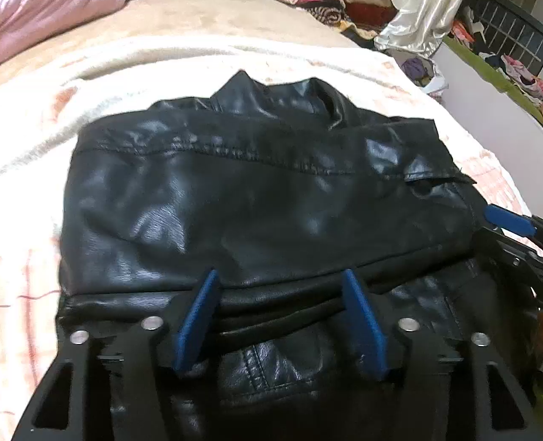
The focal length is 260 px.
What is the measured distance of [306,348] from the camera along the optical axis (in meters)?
0.143

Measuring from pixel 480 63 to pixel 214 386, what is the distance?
2020mm

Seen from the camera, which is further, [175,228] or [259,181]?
[259,181]

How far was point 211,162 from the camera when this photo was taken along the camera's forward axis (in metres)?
0.173

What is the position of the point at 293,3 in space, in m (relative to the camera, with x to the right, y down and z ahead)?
(0.119, -1.255, 1.120)

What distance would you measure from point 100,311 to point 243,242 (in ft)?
0.290

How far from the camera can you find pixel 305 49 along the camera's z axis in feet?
1.642

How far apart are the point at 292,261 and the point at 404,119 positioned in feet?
1.060

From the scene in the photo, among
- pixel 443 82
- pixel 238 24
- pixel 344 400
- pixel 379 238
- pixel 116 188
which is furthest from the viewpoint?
pixel 443 82

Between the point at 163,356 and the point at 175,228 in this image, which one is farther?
the point at 175,228

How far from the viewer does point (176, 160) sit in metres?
0.165

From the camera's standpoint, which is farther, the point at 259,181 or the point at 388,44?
the point at 388,44

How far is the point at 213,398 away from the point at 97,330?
0.070m

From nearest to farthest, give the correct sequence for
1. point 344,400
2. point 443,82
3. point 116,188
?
point 344,400 → point 116,188 → point 443,82

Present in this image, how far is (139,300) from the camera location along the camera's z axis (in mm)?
112

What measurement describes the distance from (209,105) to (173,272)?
0.197 meters

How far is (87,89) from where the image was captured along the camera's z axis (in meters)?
0.256

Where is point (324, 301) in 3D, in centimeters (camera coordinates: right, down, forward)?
(3.2, 4.9, 15.0)

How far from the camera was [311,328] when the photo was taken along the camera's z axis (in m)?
0.154

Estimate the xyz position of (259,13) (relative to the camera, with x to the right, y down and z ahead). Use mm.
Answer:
(-53, -784, 765)

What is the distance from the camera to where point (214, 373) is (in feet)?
0.407

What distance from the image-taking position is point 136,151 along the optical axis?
0.529 feet

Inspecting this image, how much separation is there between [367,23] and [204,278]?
75.01 inches
